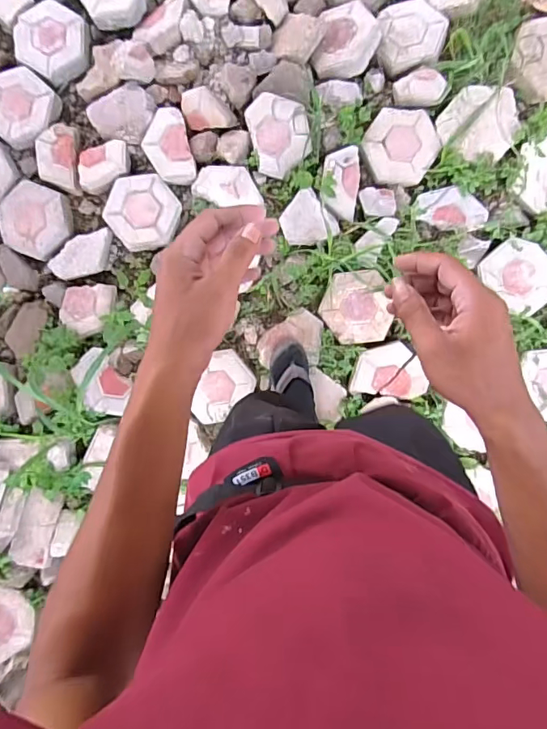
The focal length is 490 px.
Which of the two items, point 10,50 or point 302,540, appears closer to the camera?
point 302,540

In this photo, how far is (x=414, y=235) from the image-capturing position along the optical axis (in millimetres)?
1345

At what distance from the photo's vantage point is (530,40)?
1.232 metres

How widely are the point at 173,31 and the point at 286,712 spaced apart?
1640 mm

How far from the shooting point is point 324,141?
1334 mm

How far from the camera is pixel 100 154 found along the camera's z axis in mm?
1375

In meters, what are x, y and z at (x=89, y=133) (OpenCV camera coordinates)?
(-0.550, -0.692, 1.454)

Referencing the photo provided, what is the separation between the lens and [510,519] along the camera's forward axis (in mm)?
360

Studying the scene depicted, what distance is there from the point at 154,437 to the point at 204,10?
4.903 ft

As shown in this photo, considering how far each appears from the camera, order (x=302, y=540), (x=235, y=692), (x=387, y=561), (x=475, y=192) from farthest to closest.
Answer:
(x=475, y=192), (x=302, y=540), (x=387, y=561), (x=235, y=692)

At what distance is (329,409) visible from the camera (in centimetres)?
138.7

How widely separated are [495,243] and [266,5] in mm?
921

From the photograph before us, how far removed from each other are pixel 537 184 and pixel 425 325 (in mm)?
1197

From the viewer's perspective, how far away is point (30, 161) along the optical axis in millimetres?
1442

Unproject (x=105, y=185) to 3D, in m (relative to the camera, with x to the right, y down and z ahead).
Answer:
(-0.479, -0.510, 1.387)

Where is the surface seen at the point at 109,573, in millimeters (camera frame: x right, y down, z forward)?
(-108, 137, 321)

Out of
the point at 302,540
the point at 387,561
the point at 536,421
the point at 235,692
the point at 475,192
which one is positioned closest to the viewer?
the point at 235,692

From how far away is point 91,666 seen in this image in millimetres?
315

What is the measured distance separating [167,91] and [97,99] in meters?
0.199

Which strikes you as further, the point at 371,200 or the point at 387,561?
the point at 371,200

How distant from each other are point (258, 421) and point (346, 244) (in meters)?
0.853

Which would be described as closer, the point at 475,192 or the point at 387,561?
the point at 387,561

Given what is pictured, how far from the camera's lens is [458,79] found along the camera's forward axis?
1297 millimetres
